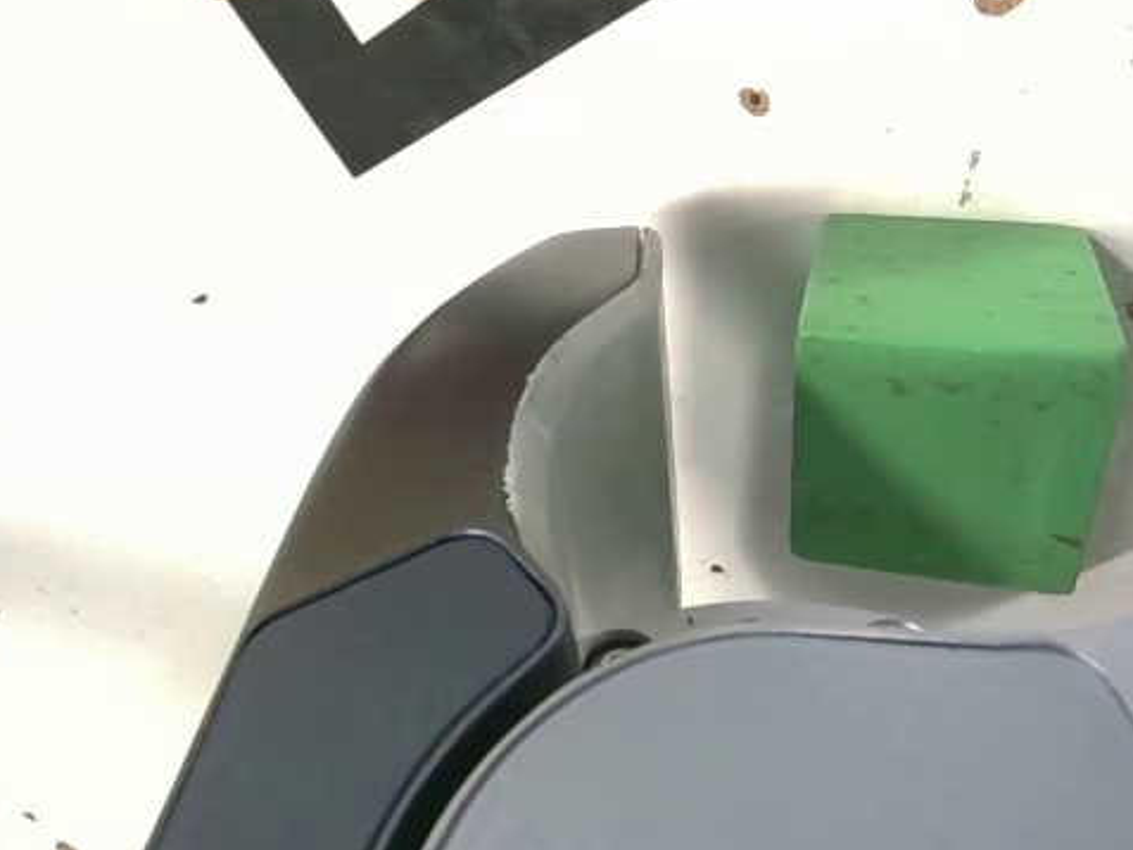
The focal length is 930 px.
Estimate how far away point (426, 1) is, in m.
0.150
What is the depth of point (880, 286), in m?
0.128
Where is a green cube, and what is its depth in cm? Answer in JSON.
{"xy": [960, 350], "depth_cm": 11.5}
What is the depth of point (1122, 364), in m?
0.111
